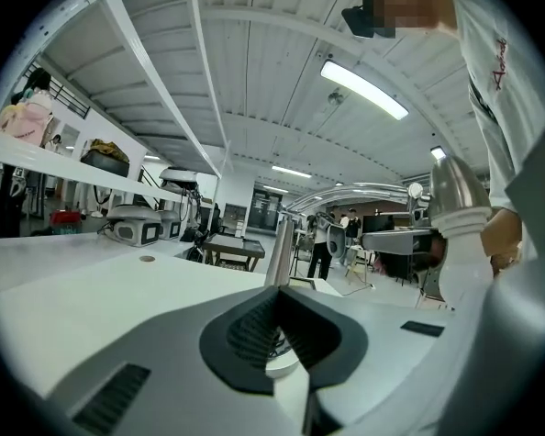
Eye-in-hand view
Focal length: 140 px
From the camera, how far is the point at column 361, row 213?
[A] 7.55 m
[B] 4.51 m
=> B
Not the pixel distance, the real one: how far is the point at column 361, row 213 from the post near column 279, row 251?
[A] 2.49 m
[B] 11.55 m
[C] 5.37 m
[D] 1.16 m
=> C
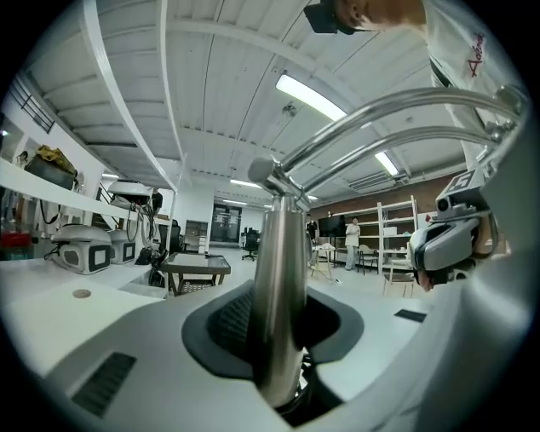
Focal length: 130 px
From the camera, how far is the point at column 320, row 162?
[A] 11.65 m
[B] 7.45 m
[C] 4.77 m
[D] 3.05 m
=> D
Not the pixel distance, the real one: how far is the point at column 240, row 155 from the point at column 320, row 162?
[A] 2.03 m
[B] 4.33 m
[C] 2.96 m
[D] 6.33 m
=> A
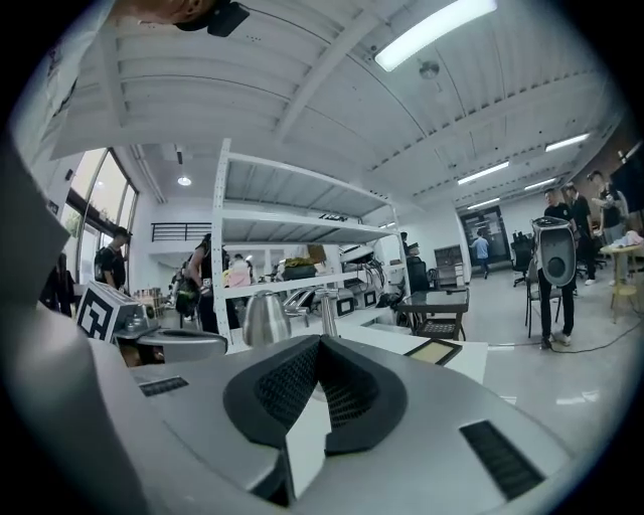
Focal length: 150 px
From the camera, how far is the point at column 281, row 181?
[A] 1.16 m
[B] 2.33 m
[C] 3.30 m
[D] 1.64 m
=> A
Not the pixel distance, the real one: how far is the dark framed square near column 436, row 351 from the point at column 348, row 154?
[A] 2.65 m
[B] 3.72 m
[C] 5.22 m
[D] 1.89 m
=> A
